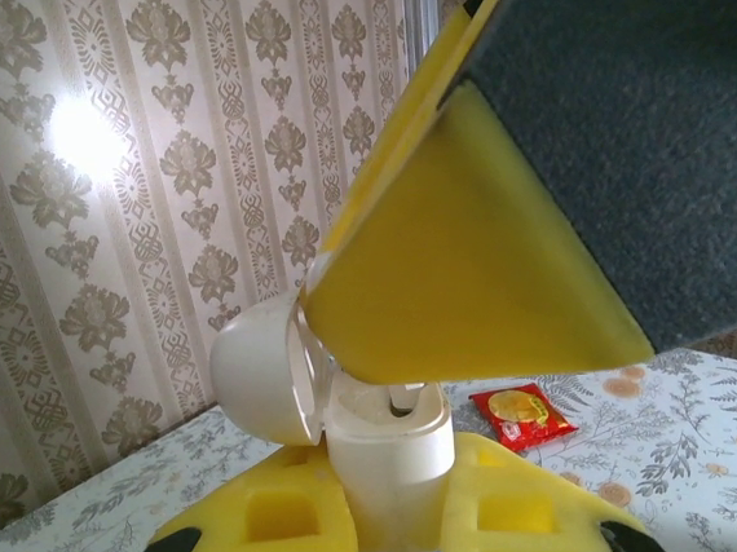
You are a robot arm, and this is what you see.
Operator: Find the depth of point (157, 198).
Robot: 0.564 m.
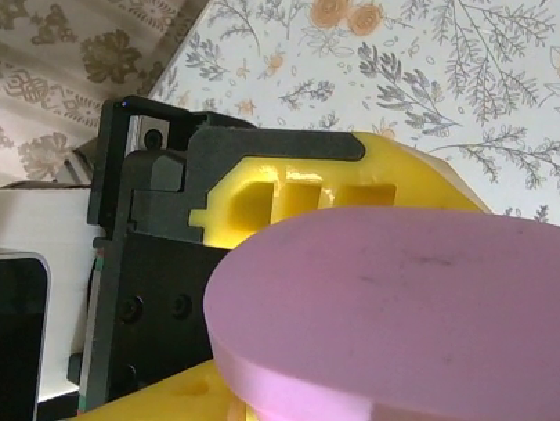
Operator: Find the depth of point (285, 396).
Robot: 0.066 m.
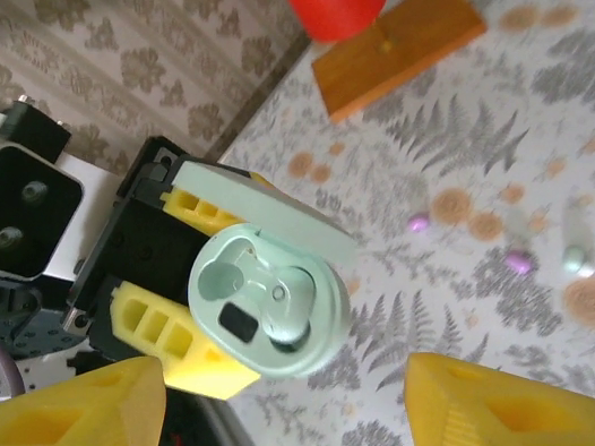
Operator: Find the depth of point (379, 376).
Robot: 0.425 m.
